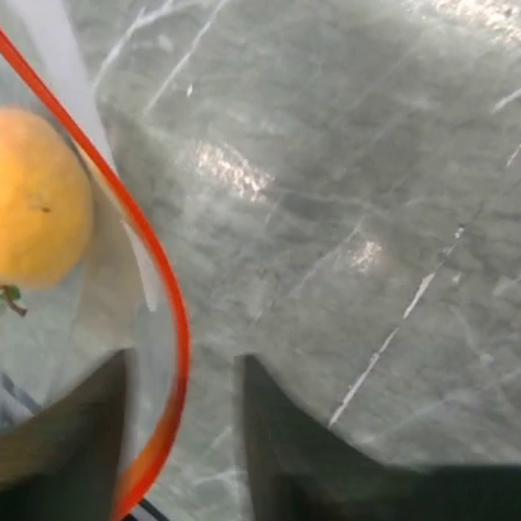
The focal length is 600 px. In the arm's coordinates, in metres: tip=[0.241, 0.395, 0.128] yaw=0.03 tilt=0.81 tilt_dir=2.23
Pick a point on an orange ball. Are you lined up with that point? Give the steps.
Orange ball: at (0, 197)
Going straight down, the gripper lands at: (339, 278)
Gap right in the image: about -0.119 m
Gap up in the image: about 0.034 m
Image right, in the arm's axes = (cos(yaw), sin(yaw)) = (cos(0.03), sin(0.03)) = (1.000, 0.030)
Image up, in the arm's axes = (-sin(yaw), cos(yaw)) = (-0.030, 1.000)
Move = gap right * image right + gap up * image up = -0.119 * (1.000, 0.030) + 0.034 * (-0.030, 1.000) = (-0.120, 0.030) m
Goal = tip + move = (0.241, 0.395) + (-0.120, 0.030) = (0.121, 0.425) m
Distance to move = sqrt((-0.120)^2 + 0.030^2) = 0.124 m
Lined up (within 0.02 m)? 0.124 >= 0.02, so no
